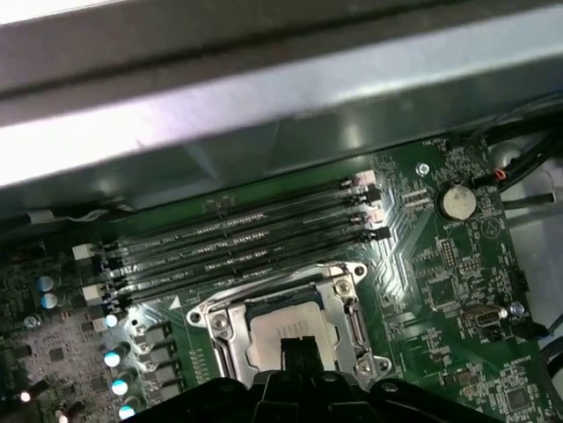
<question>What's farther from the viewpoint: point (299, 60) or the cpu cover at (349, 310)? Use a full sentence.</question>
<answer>Checking point (299, 60) against the cpu cover at (349, 310), the farther from the camera turns out to be the cpu cover at (349, 310).</answer>
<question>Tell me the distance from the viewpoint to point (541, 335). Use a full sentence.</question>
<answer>From the lens, point (541, 335) is about 18.8 cm away.</answer>
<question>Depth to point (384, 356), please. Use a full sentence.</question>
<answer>Point (384, 356) has a depth from the camera of 19.8 cm.</answer>
